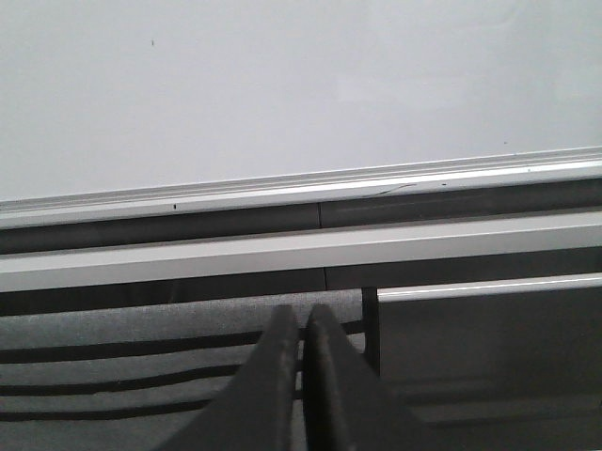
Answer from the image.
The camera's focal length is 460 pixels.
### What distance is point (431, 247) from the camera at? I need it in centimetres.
31.1 centimetres.

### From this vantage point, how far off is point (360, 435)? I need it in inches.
2.5 inches.

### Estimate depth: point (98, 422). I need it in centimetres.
42.6 centimetres.

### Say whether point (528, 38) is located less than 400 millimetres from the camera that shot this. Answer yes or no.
Yes.

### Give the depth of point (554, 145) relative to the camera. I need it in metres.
0.271 metres.

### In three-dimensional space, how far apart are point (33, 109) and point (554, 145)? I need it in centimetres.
29.6 centimetres.

